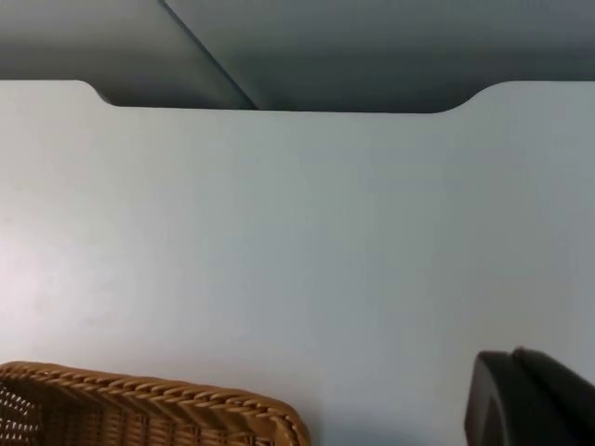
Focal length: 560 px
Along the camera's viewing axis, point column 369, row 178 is 48.8 centimeters out.
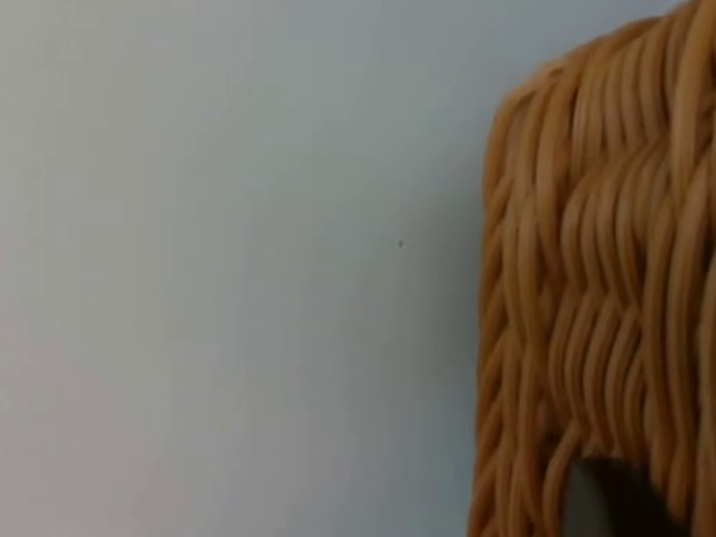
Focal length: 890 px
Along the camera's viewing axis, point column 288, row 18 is 22.6 centimeters out.
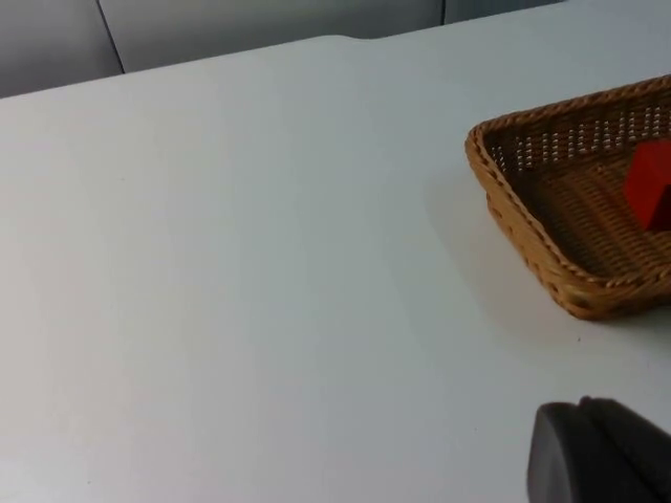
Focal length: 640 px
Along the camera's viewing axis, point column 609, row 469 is 10.8 centimeters out.
